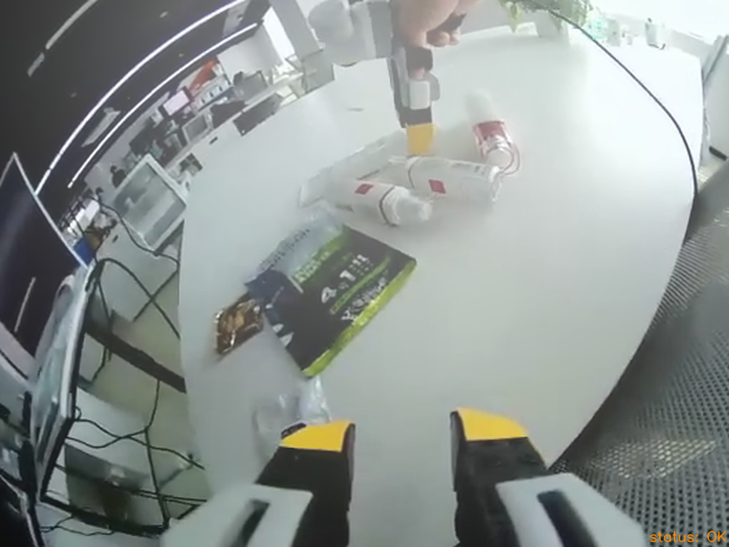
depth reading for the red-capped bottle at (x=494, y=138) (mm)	234
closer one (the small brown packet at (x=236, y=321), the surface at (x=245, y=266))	small brown packet at (x=236, y=321)
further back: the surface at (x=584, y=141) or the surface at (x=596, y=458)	surface at (x=584, y=141)
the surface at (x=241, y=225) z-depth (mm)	396
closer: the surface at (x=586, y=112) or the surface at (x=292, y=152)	surface at (x=586, y=112)
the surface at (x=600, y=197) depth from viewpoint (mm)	182
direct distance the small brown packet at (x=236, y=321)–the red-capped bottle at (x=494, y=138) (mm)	303
